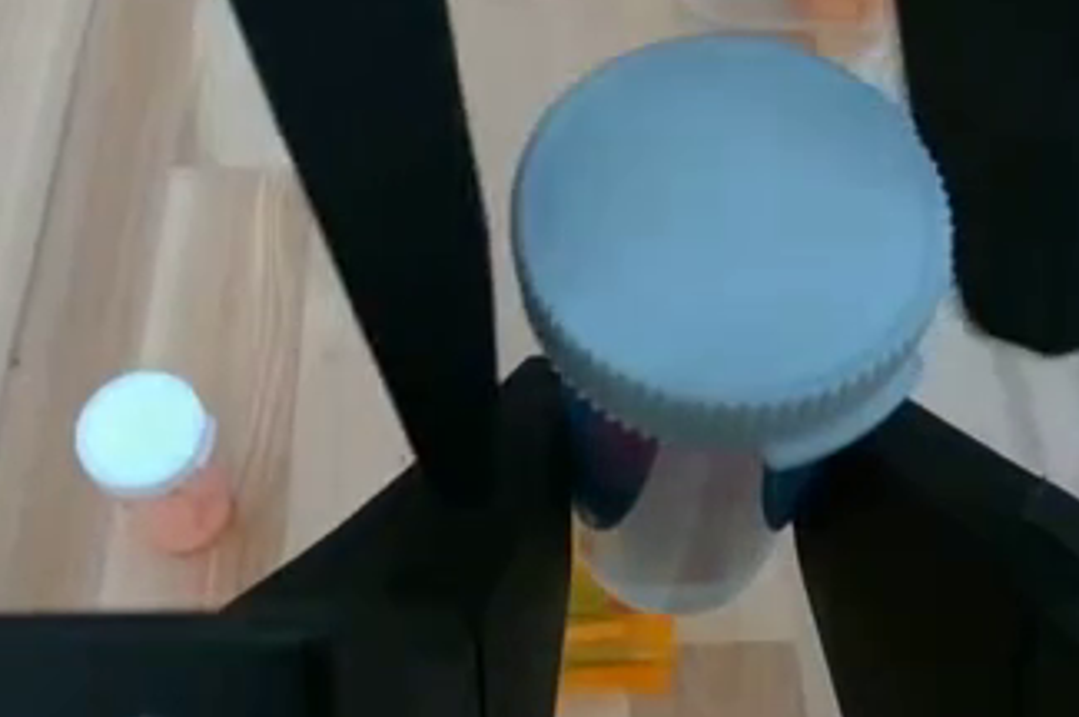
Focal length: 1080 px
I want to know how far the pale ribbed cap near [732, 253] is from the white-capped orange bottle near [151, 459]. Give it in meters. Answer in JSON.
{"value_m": 0.20}
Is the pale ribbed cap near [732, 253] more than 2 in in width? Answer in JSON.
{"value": false}
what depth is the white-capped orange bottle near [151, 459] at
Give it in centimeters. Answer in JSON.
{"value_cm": 23}
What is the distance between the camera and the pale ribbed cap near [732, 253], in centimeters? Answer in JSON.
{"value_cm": 6}
